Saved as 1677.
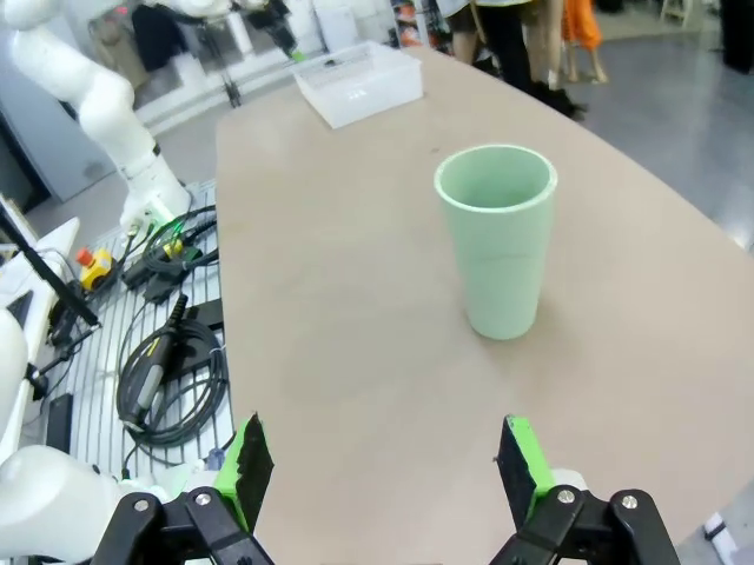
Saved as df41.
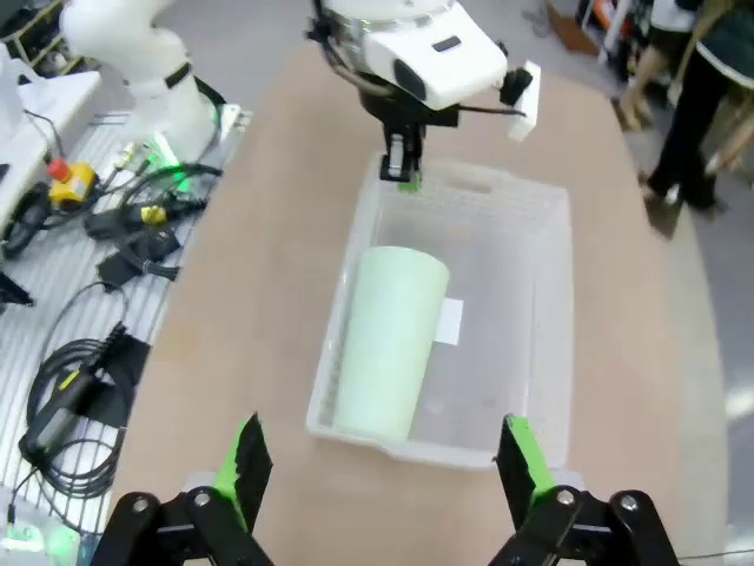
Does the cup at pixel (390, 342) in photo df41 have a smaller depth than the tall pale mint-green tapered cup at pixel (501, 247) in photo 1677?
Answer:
No.
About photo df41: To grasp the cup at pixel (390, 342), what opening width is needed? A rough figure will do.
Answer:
Approximately 3 in.
